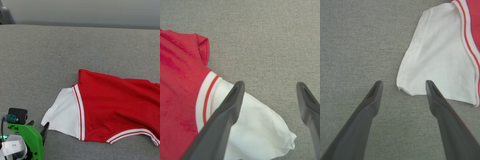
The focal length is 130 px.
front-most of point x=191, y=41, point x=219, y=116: point x=219, y=116
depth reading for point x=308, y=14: 22.3 centimeters
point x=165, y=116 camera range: 18.0 centimeters
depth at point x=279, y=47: 20.6 centimeters
